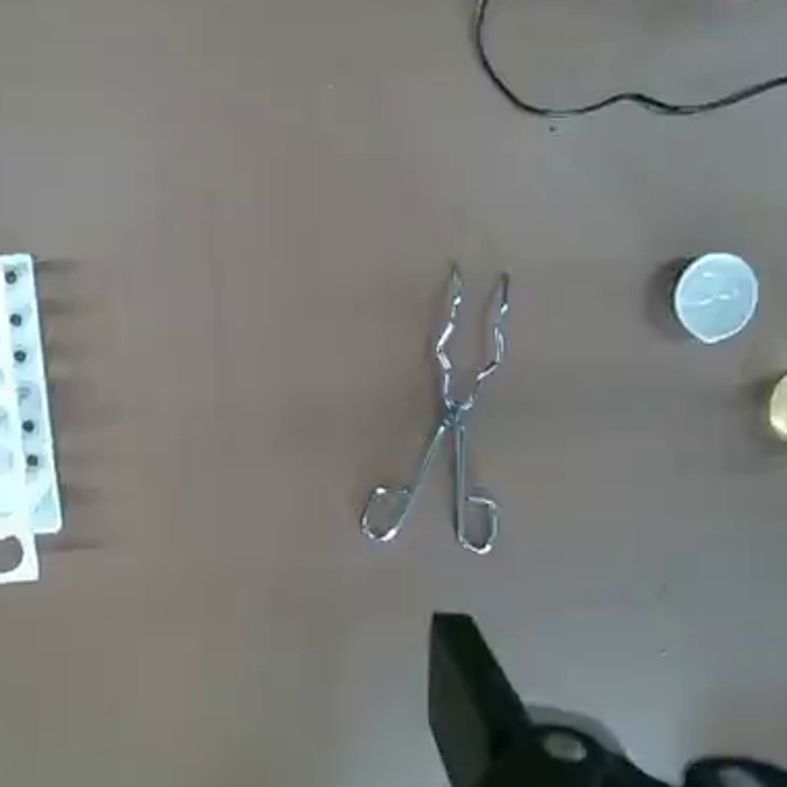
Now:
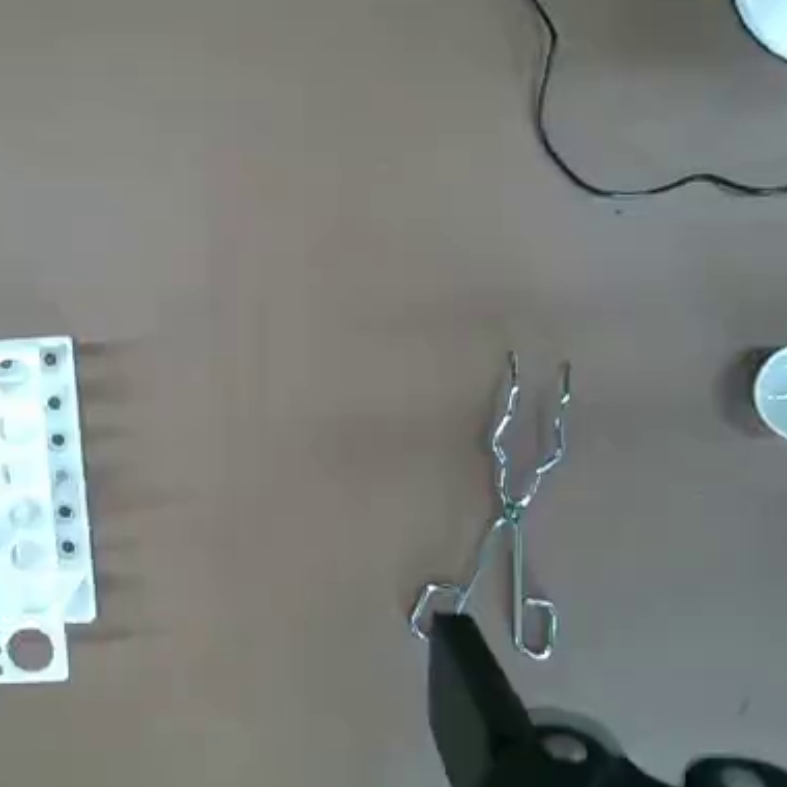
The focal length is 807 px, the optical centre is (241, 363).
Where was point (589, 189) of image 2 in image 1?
[524, 107]
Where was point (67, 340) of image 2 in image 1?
[27, 258]
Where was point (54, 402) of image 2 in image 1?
[16, 319]
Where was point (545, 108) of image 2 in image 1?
[484, 27]
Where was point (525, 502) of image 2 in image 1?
[467, 406]
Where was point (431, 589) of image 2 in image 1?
[380, 492]
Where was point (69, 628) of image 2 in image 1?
[37, 537]
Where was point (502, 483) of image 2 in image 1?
[446, 389]
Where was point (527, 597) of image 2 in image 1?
[469, 495]
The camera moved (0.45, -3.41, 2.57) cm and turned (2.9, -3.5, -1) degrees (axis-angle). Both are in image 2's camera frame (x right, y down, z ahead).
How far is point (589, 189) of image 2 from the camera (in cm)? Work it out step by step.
In image 1: (524, 107)
Lens distortion: small
With the camera's turn undone = (524, 107) rotated by (-2.9, 3.5, 1) degrees = (580, 151)
Disparity in y = 151 - 189 = -38 px
Pixels from centre = 151 - 363 = -212 px
Depth = (focal length * move down - pixels from centre * move ahead) / disparity = (807 * (-3.41) - (-212) * 2.57) / (-38) = (-2751.87 - (-544.84)) / (-38) = -2207.03 / (-38) = 58.1 cm
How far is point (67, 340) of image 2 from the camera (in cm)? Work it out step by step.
In image 1: (27, 258)
Lens distortion: small
With the camera's turn undone = (27, 258) rotated by (-2.9, 3.5, 1) degrees = (81, 297)
Disparity in y = 297 - 340 = -43 px
Pixels from centre = 297 - 363 = -66 px
Depth = (focal length * move down - pixels from centre * move ahead) / disparity = (807 * (-3.41) - (-66) * 2.57) / (-43) = (-2751.87 - (-169.62)) / (-43) = -2582.25 / (-43) = 60.1 cm
